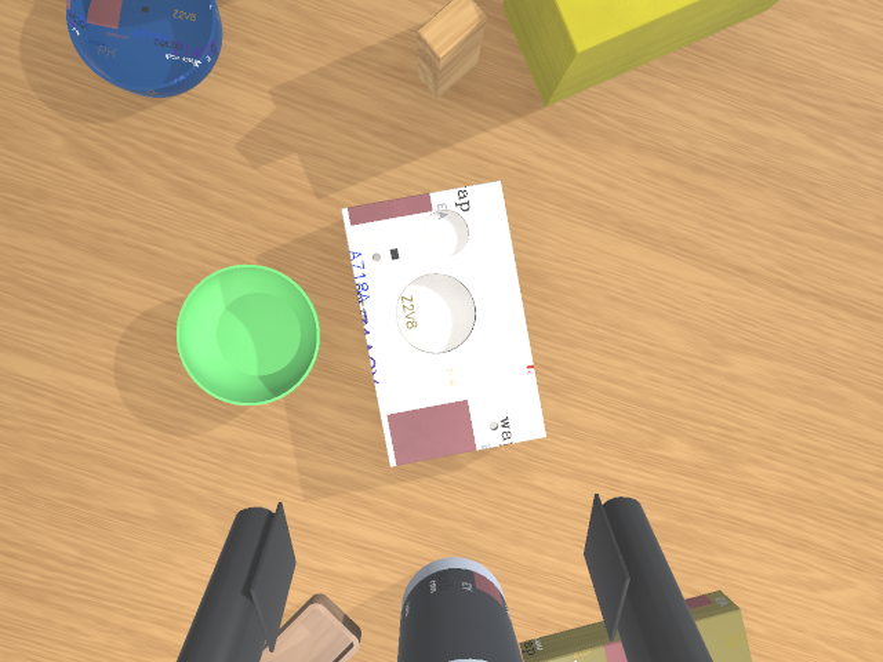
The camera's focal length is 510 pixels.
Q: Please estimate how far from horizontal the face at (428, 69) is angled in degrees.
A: 90
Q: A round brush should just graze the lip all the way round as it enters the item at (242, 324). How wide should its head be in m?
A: 0.082
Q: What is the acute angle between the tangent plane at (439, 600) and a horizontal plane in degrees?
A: 90
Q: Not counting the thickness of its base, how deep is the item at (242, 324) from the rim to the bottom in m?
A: 0.019
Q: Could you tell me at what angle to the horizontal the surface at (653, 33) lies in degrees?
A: 90
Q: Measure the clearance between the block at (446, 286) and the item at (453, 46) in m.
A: 0.064
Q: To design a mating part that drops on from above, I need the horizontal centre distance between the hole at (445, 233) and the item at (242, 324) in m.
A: 0.133
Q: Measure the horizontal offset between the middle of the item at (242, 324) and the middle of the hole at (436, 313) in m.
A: 0.114
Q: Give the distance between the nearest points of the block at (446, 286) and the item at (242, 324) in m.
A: 0.027
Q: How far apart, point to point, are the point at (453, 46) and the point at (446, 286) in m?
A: 0.132
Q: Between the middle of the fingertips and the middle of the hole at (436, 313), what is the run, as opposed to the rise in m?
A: 0.055
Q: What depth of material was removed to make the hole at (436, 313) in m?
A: 0.007
